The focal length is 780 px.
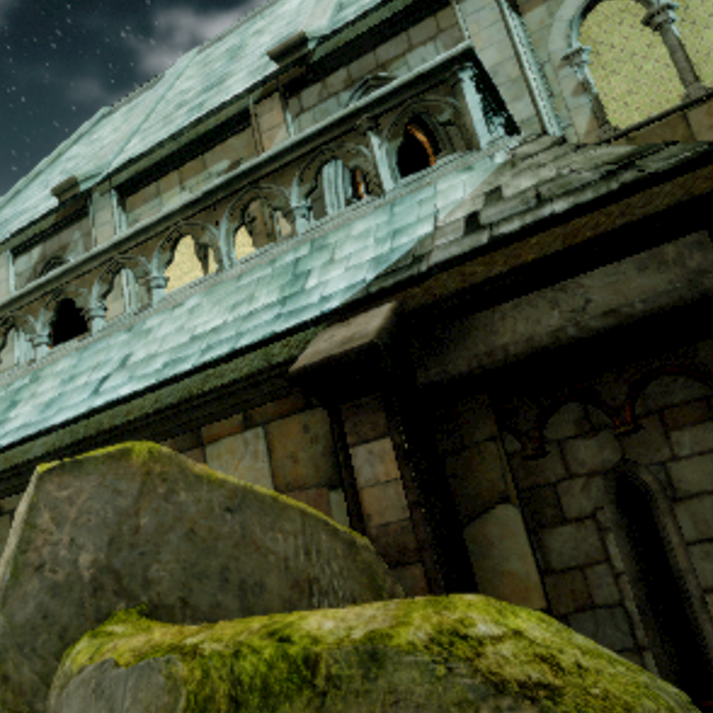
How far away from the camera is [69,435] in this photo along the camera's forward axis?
7241mm

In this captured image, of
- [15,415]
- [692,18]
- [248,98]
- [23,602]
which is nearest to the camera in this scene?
[23,602]

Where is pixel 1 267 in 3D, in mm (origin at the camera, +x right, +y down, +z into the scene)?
(-6633, -1656, 13575)

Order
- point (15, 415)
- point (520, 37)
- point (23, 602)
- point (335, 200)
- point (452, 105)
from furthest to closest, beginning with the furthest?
point (335, 200) > point (520, 37) > point (15, 415) > point (452, 105) > point (23, 602)

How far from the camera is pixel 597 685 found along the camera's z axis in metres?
2.44

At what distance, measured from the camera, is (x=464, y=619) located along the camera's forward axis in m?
2.75

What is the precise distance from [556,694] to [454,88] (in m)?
6.40

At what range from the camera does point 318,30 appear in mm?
11480

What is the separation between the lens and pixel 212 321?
7.52 metres

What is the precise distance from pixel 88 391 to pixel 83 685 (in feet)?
15.9

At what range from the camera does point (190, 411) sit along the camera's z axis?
6830mm

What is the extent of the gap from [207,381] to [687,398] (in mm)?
3613

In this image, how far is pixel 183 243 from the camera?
75.5 feet

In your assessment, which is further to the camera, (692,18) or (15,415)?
(692,18)

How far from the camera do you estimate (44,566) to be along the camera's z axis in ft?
13.4

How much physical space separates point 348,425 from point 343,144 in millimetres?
3651

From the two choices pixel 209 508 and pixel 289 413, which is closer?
pixel 209 508

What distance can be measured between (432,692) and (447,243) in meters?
4.24

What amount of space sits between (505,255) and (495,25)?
5.65m

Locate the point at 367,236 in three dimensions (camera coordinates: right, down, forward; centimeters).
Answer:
(4, -109, 721)

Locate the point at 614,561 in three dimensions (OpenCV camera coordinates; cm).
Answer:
(162, 134, 538)

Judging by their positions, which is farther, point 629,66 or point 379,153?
point 629,66

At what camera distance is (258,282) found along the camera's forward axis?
769 cm
